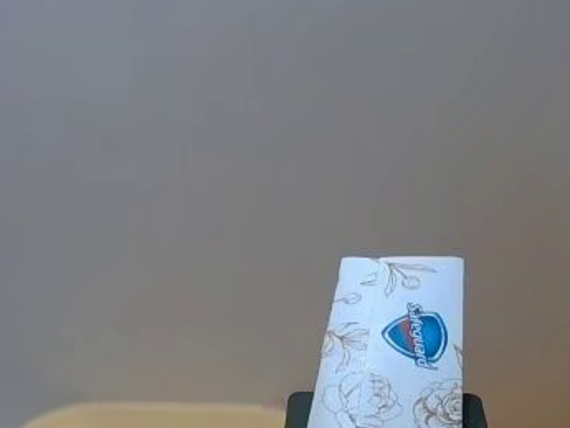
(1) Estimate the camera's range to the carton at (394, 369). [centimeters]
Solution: Around 15.4 cm.
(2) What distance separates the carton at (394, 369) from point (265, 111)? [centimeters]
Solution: 25.9 cm or so.
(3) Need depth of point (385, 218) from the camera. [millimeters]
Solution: It's about 386 mm away.
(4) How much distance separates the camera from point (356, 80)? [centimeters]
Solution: 36.5 cm from the camera.
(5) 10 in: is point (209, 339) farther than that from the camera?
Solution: yep
